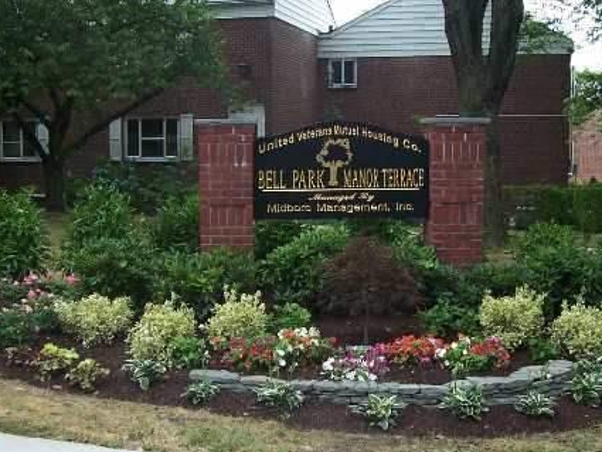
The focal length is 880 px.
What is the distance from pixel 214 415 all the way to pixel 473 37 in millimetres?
10307

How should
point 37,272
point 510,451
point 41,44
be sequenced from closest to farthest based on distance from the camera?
point 510,451 → point 37,272 → point 41,44

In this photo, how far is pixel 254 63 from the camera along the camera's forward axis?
23600 mm

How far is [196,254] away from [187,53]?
40.5 feet

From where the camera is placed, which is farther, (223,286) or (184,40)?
(184,40)

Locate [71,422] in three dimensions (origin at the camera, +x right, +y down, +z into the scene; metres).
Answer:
(-1.46, 1.25, 5.66)

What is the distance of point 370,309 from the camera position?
24.5 ft

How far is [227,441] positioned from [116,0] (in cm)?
1585

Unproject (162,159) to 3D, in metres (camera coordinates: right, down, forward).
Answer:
(-3.93, -1.89, 25.06)

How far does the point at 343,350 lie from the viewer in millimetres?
6678

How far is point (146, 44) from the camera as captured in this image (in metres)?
19.3

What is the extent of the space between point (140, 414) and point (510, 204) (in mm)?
15840

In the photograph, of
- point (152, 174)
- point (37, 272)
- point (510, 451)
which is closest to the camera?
point (510, 451)

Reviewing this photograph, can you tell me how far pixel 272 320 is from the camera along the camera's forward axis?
743cm

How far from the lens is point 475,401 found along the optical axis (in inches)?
223

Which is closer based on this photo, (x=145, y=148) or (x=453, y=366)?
(x=453, y=366)

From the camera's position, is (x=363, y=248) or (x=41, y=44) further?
(x=41, y=44)

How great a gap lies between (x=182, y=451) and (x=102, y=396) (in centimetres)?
128

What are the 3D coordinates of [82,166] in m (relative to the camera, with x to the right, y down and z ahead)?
(-6.40, -1.75, 26.09)

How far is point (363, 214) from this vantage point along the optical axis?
28.1ft

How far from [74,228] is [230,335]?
3.27 m

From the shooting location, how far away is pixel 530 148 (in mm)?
24723

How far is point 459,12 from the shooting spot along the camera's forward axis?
14423 mm
